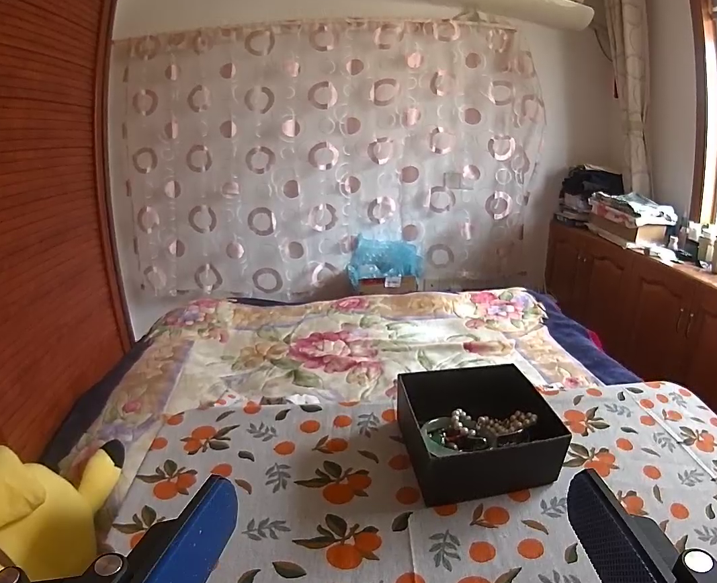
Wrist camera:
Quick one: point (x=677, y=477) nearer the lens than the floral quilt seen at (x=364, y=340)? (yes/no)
yes

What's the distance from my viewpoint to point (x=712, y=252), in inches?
51.1 in

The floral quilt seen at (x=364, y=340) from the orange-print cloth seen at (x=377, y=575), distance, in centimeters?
103.1 cm

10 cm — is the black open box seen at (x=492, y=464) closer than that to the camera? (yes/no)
no

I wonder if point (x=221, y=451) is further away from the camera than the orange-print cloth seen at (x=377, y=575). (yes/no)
yes

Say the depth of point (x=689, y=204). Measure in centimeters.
153.4 cm

